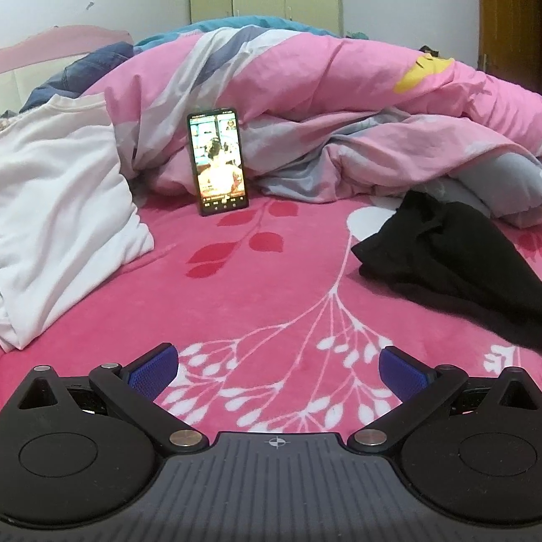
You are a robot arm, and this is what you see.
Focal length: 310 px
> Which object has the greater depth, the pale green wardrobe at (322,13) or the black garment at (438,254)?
The pale green wardrobe
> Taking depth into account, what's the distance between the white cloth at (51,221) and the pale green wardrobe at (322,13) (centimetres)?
200.3 centimetres
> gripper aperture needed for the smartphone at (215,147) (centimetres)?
7.2 centimetres
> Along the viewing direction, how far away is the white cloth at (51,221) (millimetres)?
283 millimetres
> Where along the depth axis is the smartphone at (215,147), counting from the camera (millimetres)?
416 millimetres
